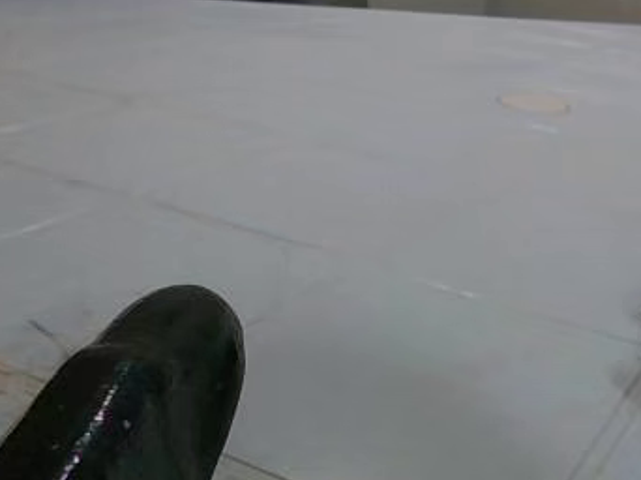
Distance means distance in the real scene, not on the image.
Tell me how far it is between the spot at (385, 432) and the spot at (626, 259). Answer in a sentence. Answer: My estimate is 0.151 m.
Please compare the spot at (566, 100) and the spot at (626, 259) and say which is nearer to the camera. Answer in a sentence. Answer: It's the spot at (626, 259).
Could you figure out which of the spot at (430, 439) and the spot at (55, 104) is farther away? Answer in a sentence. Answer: That would be the spot at (55, 104).
